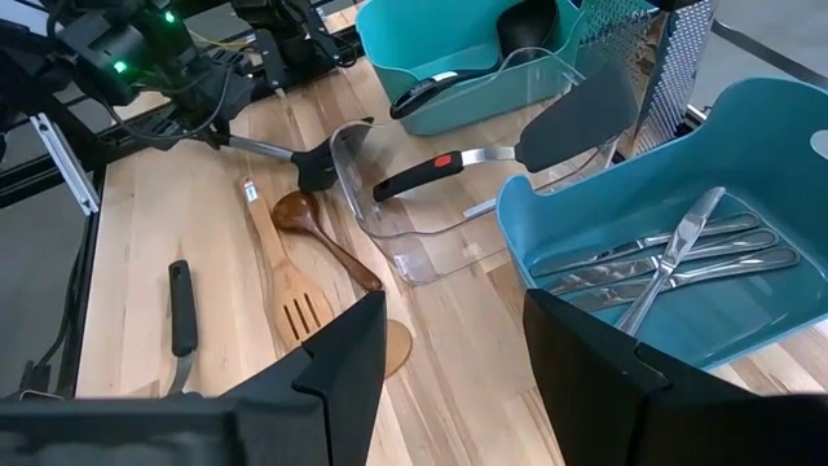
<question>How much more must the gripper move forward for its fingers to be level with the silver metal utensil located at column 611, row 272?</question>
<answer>261 millimetres</answer>
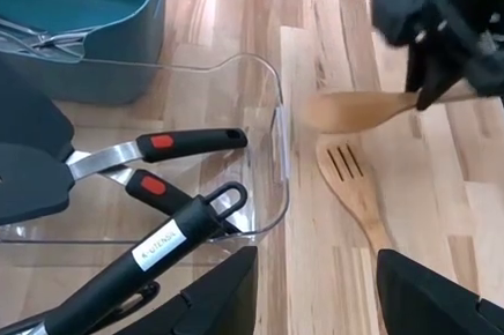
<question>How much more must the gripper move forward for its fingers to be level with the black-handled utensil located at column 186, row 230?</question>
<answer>66 millimetres</answer>
